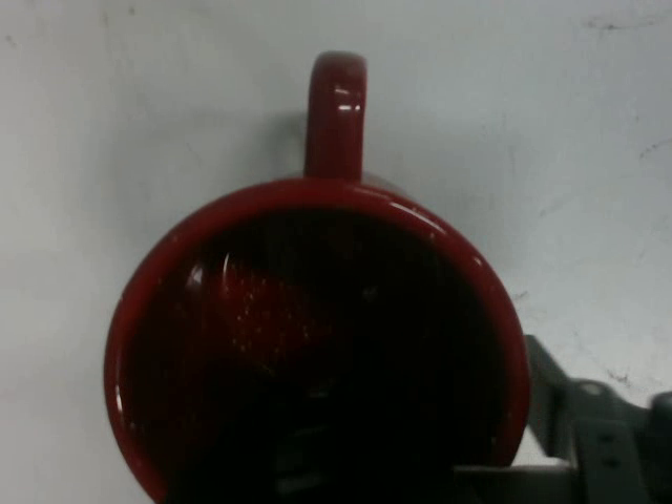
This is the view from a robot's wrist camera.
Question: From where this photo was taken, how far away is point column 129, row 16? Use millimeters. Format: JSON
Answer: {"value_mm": 202}

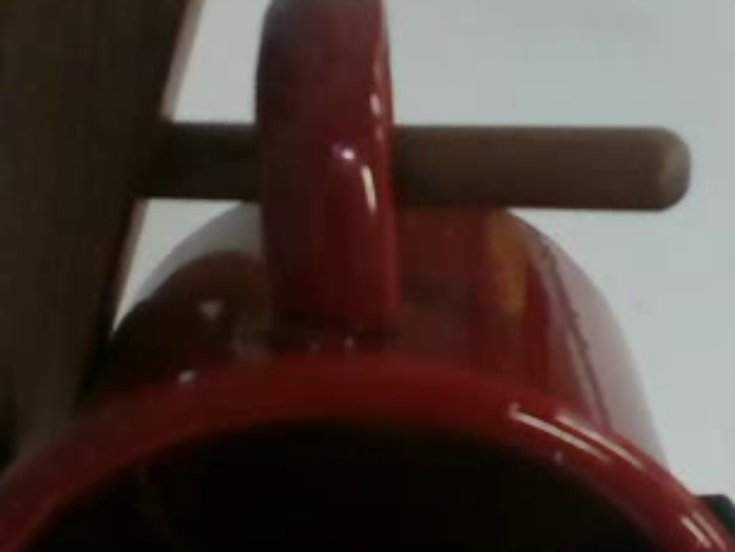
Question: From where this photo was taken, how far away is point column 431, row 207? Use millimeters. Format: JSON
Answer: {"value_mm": 165}

